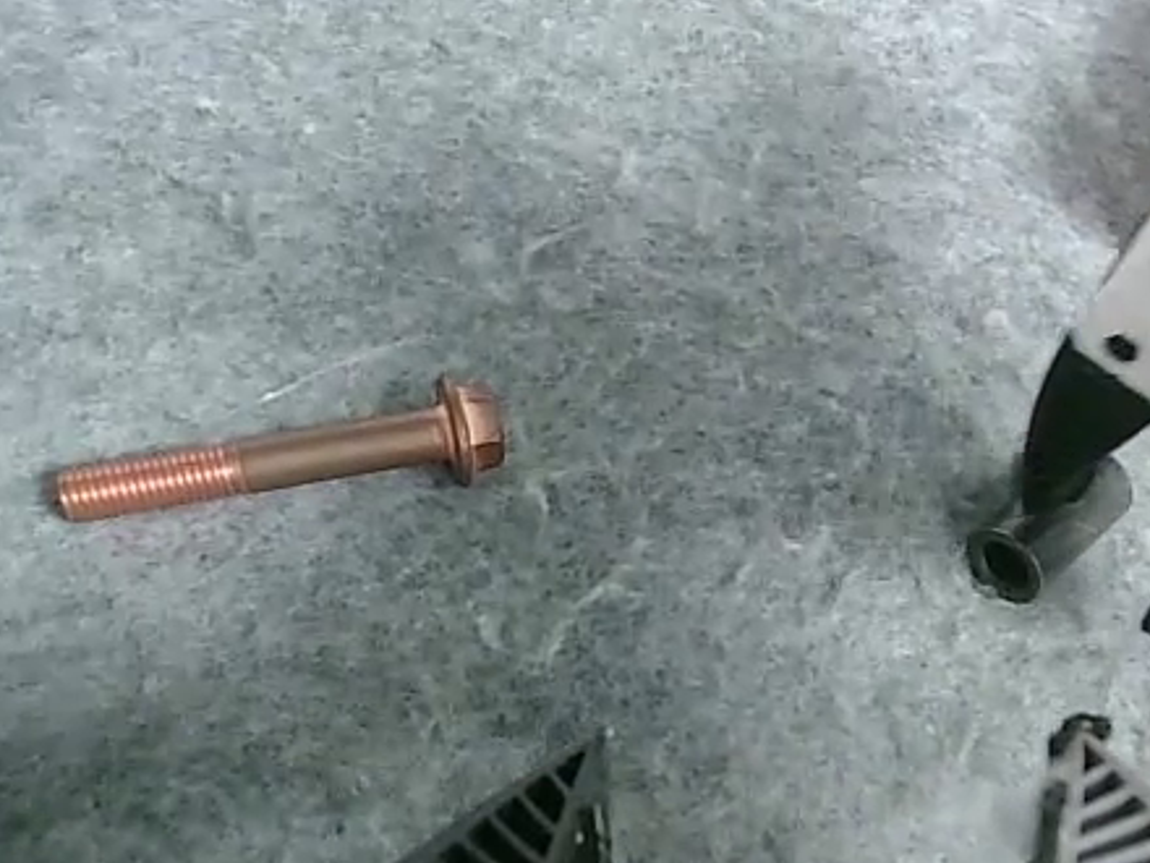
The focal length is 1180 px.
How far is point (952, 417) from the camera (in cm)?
25.6
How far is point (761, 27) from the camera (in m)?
0.289
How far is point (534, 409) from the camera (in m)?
0.231
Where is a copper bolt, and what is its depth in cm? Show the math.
Location: (461, 435)
Opposite edges: (67, 468), (501, 425)
Size in pixels = √((501 − 67)² + (468 − 425)²) = 436 px
Real size ≈ 7.3 cm
Depth = focal length × real size ÷ size in pixels = 1180 × 7.3 ÷ 436 = 19.8 cm
